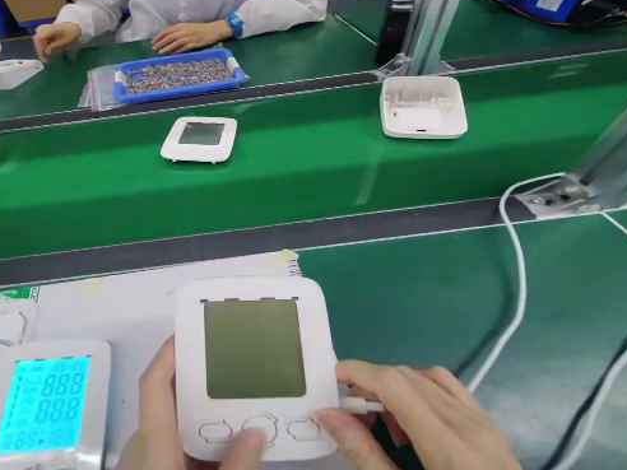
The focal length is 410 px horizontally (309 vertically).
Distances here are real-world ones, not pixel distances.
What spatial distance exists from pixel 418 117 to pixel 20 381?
0.580 m

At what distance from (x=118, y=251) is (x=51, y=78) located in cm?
68.4

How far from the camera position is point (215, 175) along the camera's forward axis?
1.638 feet

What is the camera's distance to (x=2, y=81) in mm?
601

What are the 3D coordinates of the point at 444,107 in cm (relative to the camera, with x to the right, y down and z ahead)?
(18.0, -23.2, 58.6)

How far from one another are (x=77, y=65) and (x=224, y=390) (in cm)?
93.2

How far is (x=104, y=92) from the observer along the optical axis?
579 millimetres

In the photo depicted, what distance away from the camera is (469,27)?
3.033ft

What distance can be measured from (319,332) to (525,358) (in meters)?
0.193

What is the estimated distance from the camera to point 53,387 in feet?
1.045

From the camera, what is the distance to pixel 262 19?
2.361ft

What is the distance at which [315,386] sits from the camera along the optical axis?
0.283 meters

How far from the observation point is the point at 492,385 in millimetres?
385

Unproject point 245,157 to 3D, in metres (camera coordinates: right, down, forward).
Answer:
(-0.084, -0.129, 0.519)

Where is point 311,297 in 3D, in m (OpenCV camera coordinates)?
(-0.004, 0.050, 0.287)

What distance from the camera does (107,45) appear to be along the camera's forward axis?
2.825 feet
